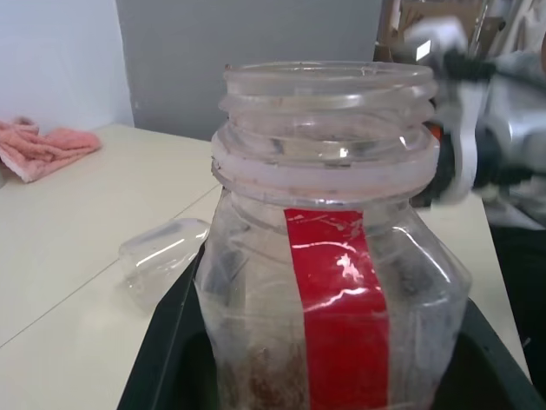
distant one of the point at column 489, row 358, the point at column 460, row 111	the point at column 460, row 111
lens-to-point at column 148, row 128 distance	84.7 centimeters
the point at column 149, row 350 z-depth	6.1 centimeters
